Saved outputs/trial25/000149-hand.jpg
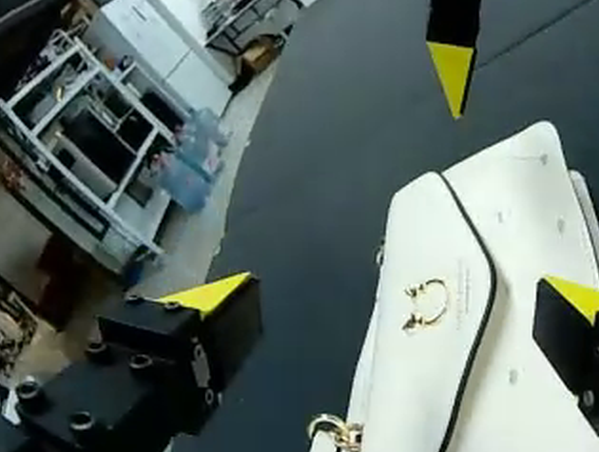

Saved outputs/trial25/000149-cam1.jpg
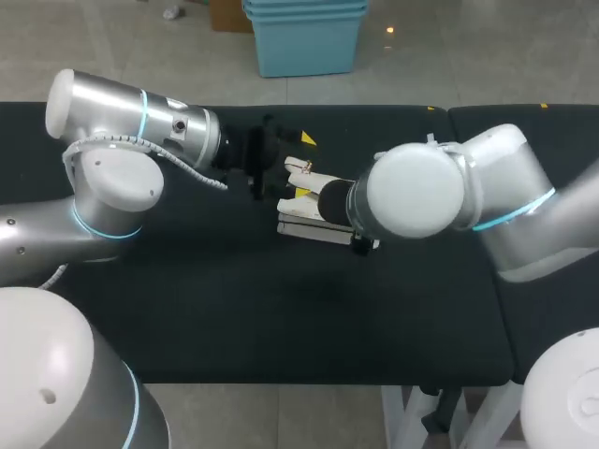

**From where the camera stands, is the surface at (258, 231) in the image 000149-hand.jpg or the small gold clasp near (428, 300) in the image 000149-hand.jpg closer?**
the small gold clasp near (428, 300) in the image 000149-hand.jpg

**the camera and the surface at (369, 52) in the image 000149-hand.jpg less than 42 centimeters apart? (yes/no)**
no

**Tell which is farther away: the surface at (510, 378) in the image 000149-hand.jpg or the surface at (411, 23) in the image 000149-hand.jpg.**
the surface at (411, 23) in the image 000149-hand.jpg

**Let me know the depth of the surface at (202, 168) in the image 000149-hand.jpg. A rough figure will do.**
about 360 centimeters

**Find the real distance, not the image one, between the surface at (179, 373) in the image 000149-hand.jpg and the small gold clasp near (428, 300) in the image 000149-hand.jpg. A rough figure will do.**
about 17 centimeters

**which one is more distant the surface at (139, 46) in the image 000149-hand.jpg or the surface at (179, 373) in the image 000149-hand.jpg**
the surface at (139, 46) in the image 000149-hand.jpg

